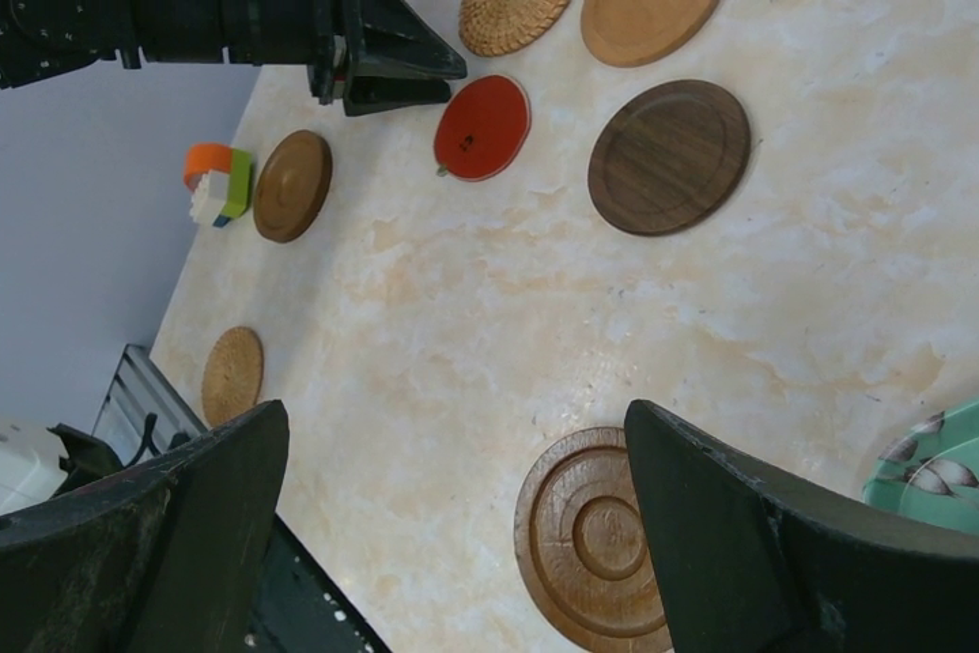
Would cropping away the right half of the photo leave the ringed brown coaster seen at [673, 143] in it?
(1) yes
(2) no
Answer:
2
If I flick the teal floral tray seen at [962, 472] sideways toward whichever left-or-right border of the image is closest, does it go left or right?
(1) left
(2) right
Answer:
2
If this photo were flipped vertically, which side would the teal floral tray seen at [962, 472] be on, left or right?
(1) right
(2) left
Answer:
1
